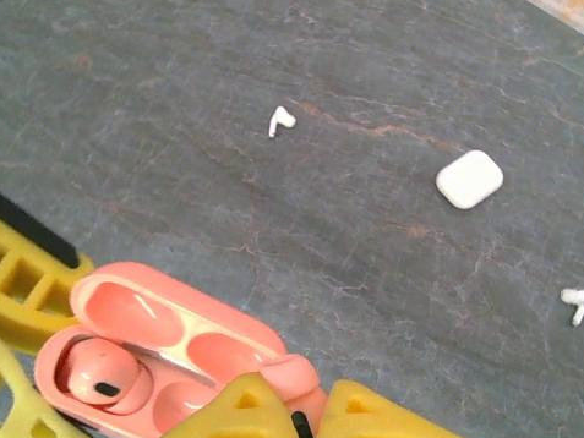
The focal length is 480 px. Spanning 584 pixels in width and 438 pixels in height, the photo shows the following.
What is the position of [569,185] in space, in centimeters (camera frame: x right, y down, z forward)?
(27.0, -3.3, 45.1)

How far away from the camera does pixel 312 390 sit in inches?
3.40

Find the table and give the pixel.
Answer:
(284,12)

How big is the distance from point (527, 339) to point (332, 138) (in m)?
0.25

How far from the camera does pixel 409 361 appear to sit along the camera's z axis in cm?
37.5

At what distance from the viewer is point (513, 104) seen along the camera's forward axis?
19.44 inches

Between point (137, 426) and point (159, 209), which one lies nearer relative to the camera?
point (137, 426)

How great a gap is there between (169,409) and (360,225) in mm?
318

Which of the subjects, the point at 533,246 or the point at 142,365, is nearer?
the point at 142,365

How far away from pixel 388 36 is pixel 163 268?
0.35 metres

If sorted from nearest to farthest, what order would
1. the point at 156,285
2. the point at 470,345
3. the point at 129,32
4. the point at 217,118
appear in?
1. the point at 156,285
2. the point at 470,345
3. the point at 217,118
4. the point at 129,32

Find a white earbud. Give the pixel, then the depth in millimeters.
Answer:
(280,121), 470 millimeters

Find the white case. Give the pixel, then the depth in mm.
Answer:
[469,179], 430 mm

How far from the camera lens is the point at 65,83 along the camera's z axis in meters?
0.49

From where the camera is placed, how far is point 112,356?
0.12 meters

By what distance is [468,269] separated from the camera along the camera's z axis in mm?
411

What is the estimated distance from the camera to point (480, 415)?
1.172 ft

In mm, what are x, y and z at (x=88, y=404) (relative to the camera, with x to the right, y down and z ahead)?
(-51, 47, 122)

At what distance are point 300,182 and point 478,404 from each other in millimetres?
239

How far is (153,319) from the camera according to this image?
0.13 m
